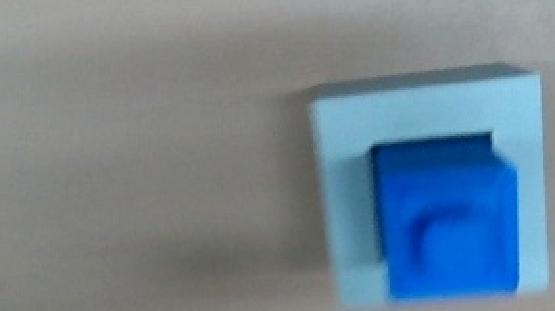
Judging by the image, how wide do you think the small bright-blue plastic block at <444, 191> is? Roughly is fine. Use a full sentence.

In reality, the small bright-blue plastic block at <444, 191> is 2 inches wide.

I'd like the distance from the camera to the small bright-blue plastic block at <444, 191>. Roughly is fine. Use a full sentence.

The distance from the camera to the small bright-blue plastic block at <444, 191> is 10 inches.

